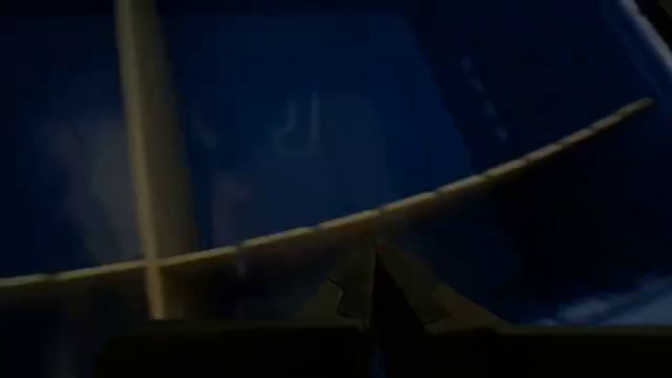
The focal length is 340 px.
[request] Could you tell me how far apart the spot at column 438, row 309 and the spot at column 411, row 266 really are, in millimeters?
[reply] Approx. 20 millimeters.
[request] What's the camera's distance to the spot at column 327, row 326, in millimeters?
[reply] Approx. 36 millimeters.
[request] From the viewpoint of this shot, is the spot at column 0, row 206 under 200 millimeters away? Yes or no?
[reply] No.
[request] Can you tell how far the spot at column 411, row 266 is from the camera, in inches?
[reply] Approx. 3.2 inches.
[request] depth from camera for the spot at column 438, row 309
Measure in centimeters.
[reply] Approx. 6.1 centimeters.
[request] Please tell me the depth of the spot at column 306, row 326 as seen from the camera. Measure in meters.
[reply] Approx. 0.036 meters.
